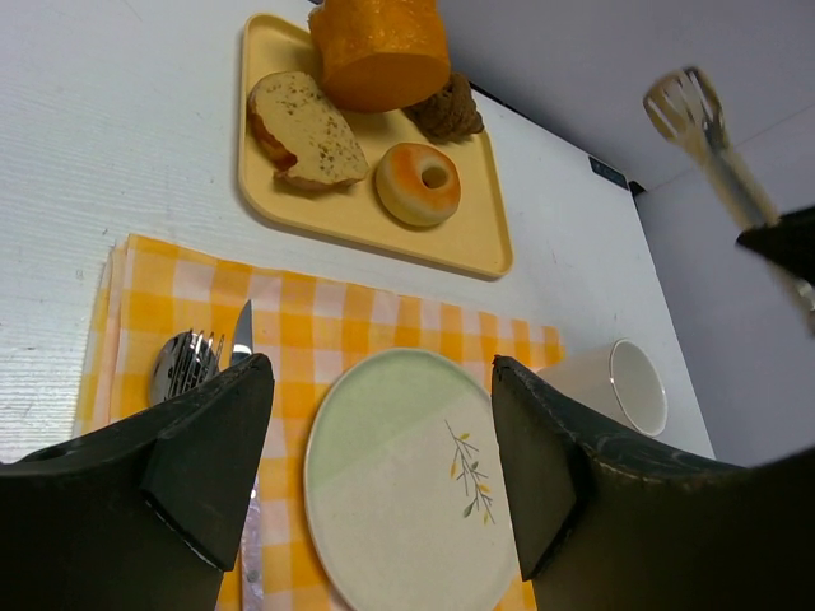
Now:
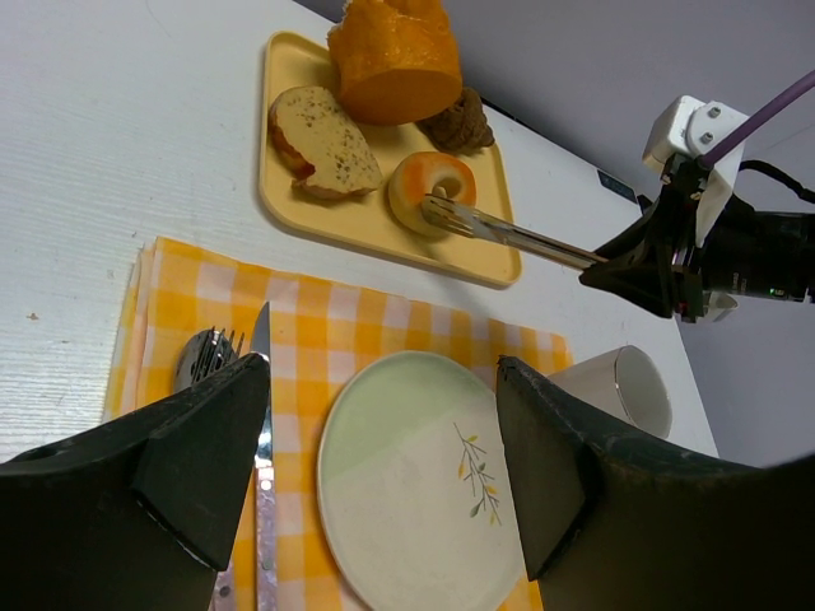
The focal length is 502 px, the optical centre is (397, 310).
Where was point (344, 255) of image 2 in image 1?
[329, 249]
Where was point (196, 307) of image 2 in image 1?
[173, 308]
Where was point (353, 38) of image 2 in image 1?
[335, 20]
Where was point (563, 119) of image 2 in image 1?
[554, 104]
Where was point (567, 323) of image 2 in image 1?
[559, 315]
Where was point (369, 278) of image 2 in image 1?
[356, 272]
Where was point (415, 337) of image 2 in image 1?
[404, 334]
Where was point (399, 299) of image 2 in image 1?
[387, 294]
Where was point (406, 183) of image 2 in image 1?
[394, 173]
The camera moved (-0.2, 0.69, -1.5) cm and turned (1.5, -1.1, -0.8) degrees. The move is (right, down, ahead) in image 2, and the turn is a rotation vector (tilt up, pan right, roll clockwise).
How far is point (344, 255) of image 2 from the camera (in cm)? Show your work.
Same point in image 1: (329, 249)
Lens distortion: small
Corrected for the turn = (329, 249) rotated by (-1.5, 1.1, 0.8) degrees = (340, 262)
Disparity in y = 262 - 255 = 7 px, too small to triangulate
Depth by eye ≈ 43.7 cm
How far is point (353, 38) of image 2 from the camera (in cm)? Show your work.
Same point in image 1: (335, 20)
Lens distortion: small
Corrected for the turn = (335, 20) rotated by (-1.5, 1.1, 0.8) degrees = (349, 37)
Disparity in x = 349 - 353 = -4 px, too small to triangulate
Depth by eye ≈ 42.9 cm
